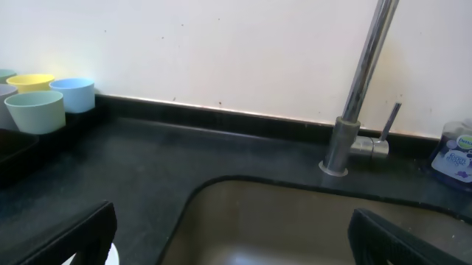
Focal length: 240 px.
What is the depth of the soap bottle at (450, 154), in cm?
40.8
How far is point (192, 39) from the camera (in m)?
0.453
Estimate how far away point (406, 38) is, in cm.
40.5
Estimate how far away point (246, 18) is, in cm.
42.2
